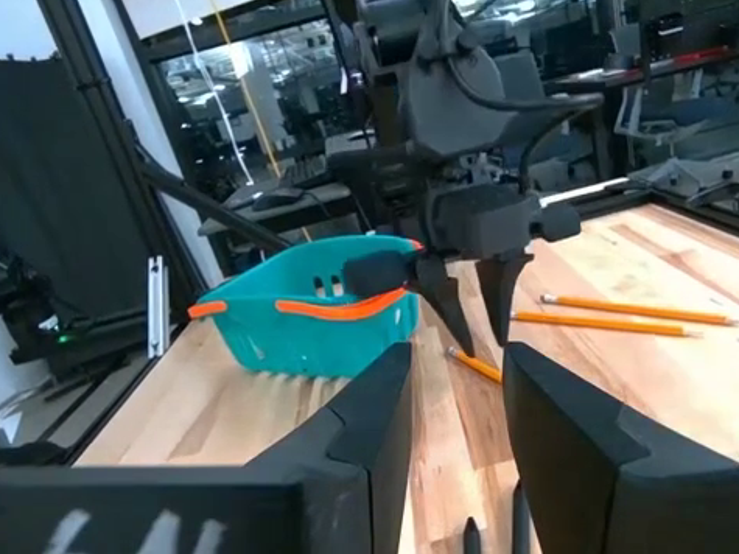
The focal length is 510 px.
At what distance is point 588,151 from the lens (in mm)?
3247

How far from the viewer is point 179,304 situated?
31.49 inches

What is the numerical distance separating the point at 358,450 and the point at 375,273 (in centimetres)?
35.7

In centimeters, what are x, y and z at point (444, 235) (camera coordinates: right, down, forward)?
(5.6, -3.0, 36.8)

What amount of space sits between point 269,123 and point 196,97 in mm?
495

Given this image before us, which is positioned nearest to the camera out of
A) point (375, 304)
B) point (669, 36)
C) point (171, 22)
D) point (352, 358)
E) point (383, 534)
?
point (383, 534)

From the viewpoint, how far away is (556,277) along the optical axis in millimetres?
590

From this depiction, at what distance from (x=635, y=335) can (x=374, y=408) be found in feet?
1.429

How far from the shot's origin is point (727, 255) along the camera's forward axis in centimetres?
52.1

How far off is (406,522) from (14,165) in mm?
2326

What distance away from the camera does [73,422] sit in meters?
0.588

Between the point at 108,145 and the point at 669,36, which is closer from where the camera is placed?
the point at 108,145

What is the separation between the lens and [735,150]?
3279mm

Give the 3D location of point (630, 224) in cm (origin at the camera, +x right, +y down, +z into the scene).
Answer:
(37.3, -7.4, 68.7)

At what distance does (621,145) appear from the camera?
326.3cm

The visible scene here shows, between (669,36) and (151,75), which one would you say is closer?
(669,36)

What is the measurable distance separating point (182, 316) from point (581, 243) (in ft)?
1.983

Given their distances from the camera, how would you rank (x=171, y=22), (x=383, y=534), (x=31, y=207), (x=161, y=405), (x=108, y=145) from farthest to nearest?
(x=171, y=22)
(x=31, y=207)
(x=108, y=145)
(x=161, y=405)
(x=383, y=534)

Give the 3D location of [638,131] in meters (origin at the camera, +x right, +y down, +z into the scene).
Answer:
(1.803, -0.974, 3.216)

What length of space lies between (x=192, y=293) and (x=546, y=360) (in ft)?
2.496

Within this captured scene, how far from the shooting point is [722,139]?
3267 millimetres

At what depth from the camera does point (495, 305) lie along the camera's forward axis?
0.404 m

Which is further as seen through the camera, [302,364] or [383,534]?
[302,364]
